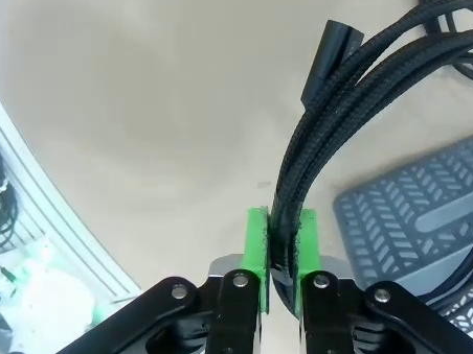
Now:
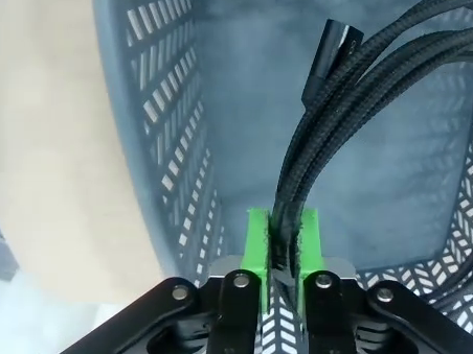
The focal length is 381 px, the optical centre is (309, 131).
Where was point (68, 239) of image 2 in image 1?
[270, 343]
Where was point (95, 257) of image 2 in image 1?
[290, 345]
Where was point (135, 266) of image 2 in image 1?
hidden
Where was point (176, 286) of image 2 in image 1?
on the gripper
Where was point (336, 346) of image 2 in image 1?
on the gripper
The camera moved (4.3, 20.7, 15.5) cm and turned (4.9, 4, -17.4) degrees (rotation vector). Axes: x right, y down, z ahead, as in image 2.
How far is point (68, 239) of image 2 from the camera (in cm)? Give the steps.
Match in image 1: (270, 343)
Lens distortion: too large to triangulate
Estimated depth ~ 29.8 cm
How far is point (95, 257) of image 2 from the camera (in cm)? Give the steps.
Match in image 1: (290, 345)
Lens distortion: too large to triangulate
Estimated depth ~ 31.0 cm
